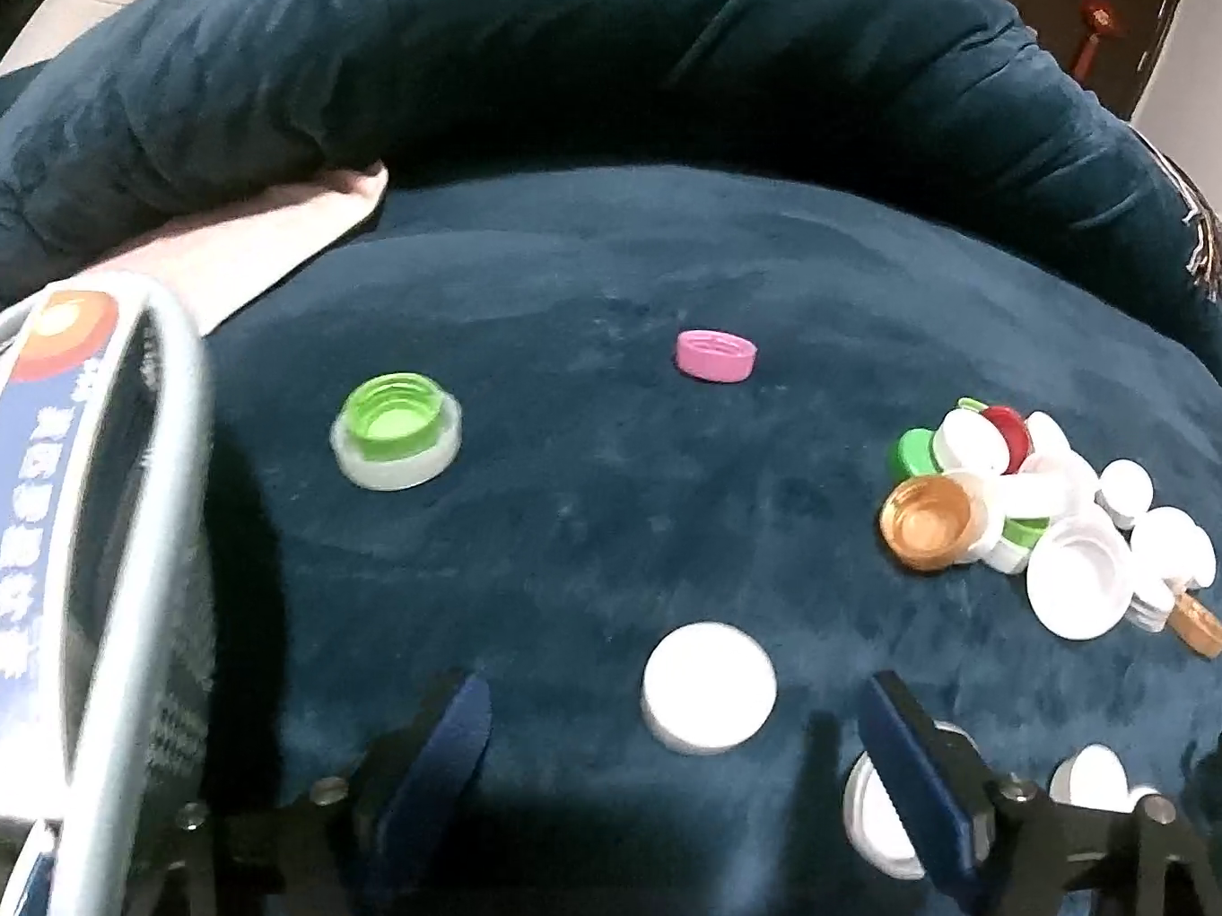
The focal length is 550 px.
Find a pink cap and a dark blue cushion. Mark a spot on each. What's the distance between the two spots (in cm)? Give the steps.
Pink cap: pixel (712, 355), depth ≈ 20.3 cm
Dark blue cushion: pixel (822, 104), depth ≈ 34.4 cm
Difference in the image plane ≈ 30.4 cm
Depth difference = 34.4 - 20.3 = 14.1 cm
Straight-line distance = sqrt(difference in the image plane^2 + depth difference^2) = sqrt(30.4^2 + 14.1^2) = 33.5 cm
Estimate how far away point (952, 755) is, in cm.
8.1
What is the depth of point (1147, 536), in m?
0.191
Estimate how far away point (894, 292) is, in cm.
31.7
